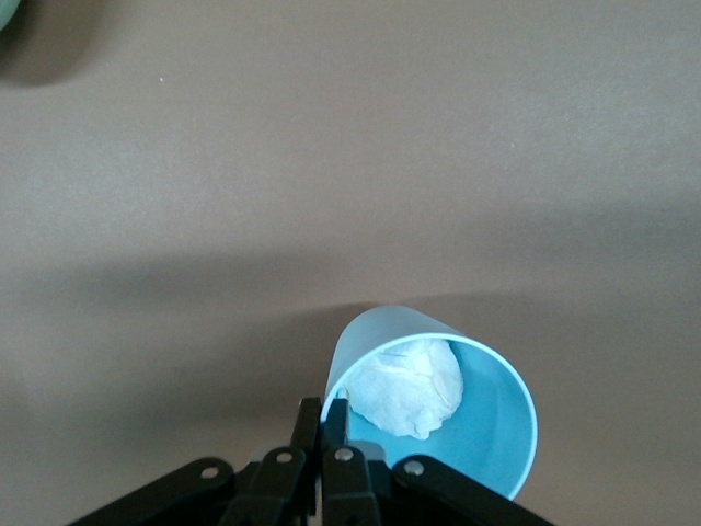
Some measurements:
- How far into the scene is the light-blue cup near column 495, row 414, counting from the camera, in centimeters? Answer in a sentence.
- The light-blue cup near column 495, row 414 sits 18 centimetres from the camera.
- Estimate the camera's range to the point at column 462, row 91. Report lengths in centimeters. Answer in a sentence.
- The range from the camera to the point at column 462, row 91 is 23 centimetres.
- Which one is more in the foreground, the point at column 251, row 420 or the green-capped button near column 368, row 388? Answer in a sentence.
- This image doesn't seem to have a green-capped button in it.
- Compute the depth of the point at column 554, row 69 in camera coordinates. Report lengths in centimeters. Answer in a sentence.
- Seen from the camera, the point at column 554, row 69 lies at a depth of 23 centimetres.
